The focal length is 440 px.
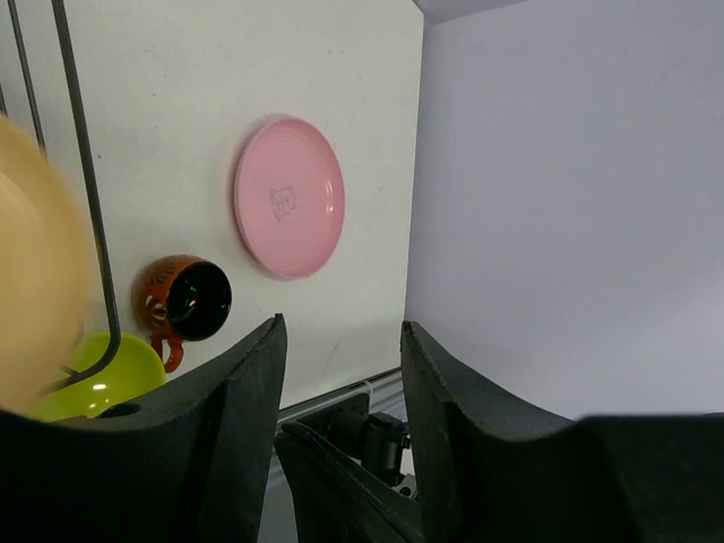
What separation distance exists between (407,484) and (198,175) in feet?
1.49

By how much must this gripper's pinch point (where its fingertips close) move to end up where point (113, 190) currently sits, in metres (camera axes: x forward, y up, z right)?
(0.237, 0.091, -0.211)

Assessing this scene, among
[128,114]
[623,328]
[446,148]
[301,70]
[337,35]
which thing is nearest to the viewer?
[128,114]

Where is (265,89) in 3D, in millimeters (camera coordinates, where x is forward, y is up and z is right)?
(530, 222, -114)

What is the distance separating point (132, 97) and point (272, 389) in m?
0.38

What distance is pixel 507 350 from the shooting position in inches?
32.67

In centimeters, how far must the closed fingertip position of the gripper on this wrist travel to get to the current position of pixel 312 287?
48.9

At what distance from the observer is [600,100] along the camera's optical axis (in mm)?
746

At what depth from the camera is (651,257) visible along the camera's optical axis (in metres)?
0.71

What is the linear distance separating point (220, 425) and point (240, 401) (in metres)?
0.01

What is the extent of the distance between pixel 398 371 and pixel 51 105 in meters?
0.71

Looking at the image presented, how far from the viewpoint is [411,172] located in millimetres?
870

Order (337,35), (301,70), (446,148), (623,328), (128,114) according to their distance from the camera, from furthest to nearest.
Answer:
(446,148) > (623,328) > (337,35) > (301,70) > (128,114)

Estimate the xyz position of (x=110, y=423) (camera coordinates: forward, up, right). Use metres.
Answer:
(0.063, -0.021, -0.036)

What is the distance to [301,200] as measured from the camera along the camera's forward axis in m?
0.59

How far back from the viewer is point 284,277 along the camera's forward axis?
0.58 m

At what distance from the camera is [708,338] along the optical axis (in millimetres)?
665

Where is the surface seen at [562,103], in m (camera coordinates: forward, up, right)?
(0.777, 0.303, 0.358)

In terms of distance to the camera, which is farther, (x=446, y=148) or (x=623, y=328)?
(x=446, y=148)

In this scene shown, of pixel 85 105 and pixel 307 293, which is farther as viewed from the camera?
pixel 307 293

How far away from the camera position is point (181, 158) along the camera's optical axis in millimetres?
442

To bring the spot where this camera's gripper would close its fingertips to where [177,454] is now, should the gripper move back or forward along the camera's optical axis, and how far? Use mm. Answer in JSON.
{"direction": "back", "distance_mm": 86}

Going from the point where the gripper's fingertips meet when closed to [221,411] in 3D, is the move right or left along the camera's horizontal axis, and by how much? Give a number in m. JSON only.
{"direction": "left", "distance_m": 0.020}

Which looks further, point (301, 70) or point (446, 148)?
point (446, 148)

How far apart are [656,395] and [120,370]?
76.2cm

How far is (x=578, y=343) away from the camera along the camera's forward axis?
0.76m

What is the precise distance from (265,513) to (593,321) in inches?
23.55
